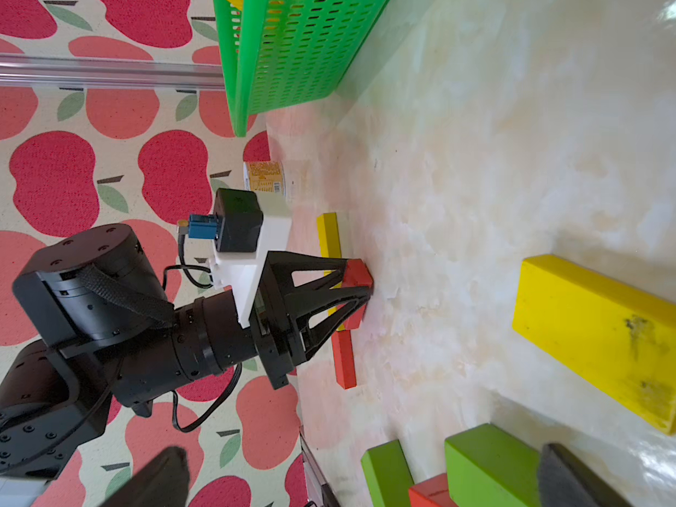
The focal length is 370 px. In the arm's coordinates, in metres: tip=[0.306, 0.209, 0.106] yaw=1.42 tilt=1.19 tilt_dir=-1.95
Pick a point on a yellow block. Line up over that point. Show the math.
Yellow block: at (645, 348)
Where the gripper would land: (587, 393)
Offset right in the picture ≈ 0.014 m
Offset up in the picture ≈ 0.022 m
Picture right, in the arm's axes = (cos(yaw), sin(yaw)) = (cos(1.42), sin(1.42)) = (0.150, 0.989)
Picture up, in the arm's axes = (-sin(yaw), cos(yaw)) = (-0.989, 0.150)
Move = offset right × picture right + offset up × picture up = 0.014 × (0.150, 0.989) + 0.022 × (-0.989, 0.150) = (-0.020, 0.017) m
Goal = tip + move = (0.306, 0.209) + (-0.020, 0.017) = (0.286, 0.226) m
Length of the move = √((-0.020)² + 0.017²) = 0.026 m
Already lined up (within 0.02 m)? 0.026 ≥ 0.02, so no
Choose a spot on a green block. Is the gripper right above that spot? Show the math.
Green block: at (382, 462)
Where the gripper would land: (587, 393)
Offset right in the picture ≈ -0.153 m
Offset up in the picture ≈ -0.155 m
Picture right, in the arm's axes = (cos(yaw), sin(yaw)) = (cos(1.42), sin(1.42)) = (0.150, 0.989)
Picture up, in the arm's axes = (-sin(yaw), cos(yaw)) = (-0.989, 0.150)
Move = offset right × picture right + offset up × picture up = -0.153 × (0.150, 0.989) + (-0.155) × (-0.989, 0.150) = (0.130, -0.175) m
Goal = tip + move = (0.306, 0.209) + (0.130, -0.175) = (0.436, 0.034) m
Length of the move = √(0.130² + (-0.175)²) = 0.218 m
Lined up (within 0.02 m)? 0.218 ≥ 0.02, so no
